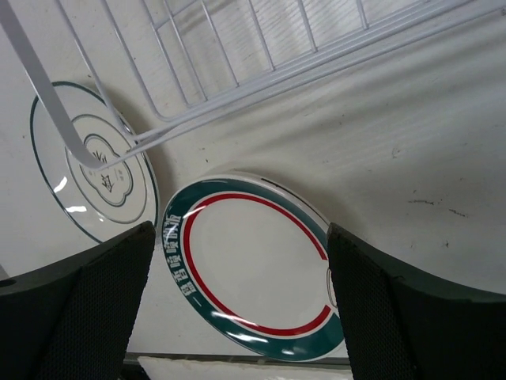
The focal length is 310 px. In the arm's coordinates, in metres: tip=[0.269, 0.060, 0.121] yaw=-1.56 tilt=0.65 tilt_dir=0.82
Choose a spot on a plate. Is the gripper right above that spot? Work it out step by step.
Plate: at (243, 241)
Where the gripper would land: (315, 160)
Offset right in the picture ≈ -0.059 m
Offset up in the picture ≈ -0.088 m
Picture right, in the arm's axes = (cos(yaw), sin(yaw)) = (cos(-1.56), sin(-1.56)) = (0.011, -1.000)
Picture up, in the arm's axes = (-sin(yaw), cos(yaw)) = (1.000, 0.011)
Move = offset right × picture right + offset up × picture up = -0.059 × (0.011, -1.000) + (-0.088) × (1.000, 0.011) = (-0.089, 0.058) m
Goal = tip + move = (0.269, 0.060) + (-0.089, 0.058) = (0.180, 0.118) m
Length of the move = √((-0.089)² + 0.058²) = 0.106 m
Lined up (within 0.02 m)? 0.106 ≥ 0.02, so no
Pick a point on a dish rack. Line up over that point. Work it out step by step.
Dish rack: at (327, 51)
Where the gripper would land: (315, 160)
Offset right in the picture ≈ 0.002 m
Offset up in the picture ≈ 0.076 m
Picture right, in the arm's axes = (cos(yaw), sin(yaw)) = (cos(-1.56), sin(-1.56)) = (0.011, -1.000)
Picture up, in the arm's axes = (-sin(yaw), cos(yaw)) = (1.000, 0.011)
Move = offset right × picture right + offset up × picture up = 0.002 × (0.011, -1.000) + 0.076 × (1.000, 0.011) = (0.076, -0.001) m
Goal = tip + move = (0.269, 0.060) + (0.076, -0.001) = (0.345, 0.059) m
Length of the move = √(0.076² + (-0.001)²) = 0.076 m
Lined up before the move (within 0.02 m)? 0.076 ≥ 0.02, so no
